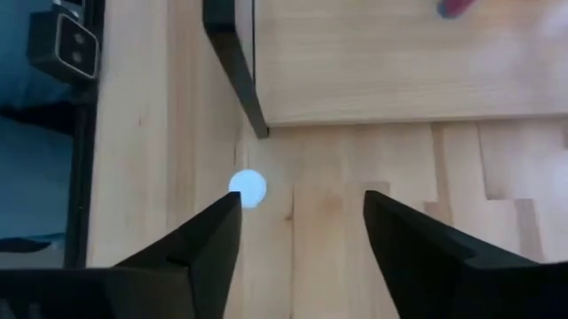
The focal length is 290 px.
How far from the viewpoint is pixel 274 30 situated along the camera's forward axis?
0.240m

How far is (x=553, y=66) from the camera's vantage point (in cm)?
23.2

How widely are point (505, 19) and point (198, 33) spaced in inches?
10.80

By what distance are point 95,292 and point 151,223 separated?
0.254m

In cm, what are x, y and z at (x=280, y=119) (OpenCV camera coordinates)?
(0.0, -3.1, 23.0)

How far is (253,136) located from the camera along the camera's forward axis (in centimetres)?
27.4

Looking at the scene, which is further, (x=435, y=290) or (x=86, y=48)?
(x=86, y=48)

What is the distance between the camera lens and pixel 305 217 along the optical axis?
0.263 m

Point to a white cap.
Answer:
(247, 188)

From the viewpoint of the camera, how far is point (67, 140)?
28.4 cm

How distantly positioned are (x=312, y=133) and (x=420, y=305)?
0.687 feet

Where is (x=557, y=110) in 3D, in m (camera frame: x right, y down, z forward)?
(0.220, -0.038, 0.228)

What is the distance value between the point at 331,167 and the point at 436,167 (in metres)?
0.098

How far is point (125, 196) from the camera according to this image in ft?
0.877

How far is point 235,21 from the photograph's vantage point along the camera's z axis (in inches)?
3.87

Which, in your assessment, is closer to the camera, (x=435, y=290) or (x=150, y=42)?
(x=435, y=290)

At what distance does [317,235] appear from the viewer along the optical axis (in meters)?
0.261

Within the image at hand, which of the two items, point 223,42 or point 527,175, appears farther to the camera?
point 527,175
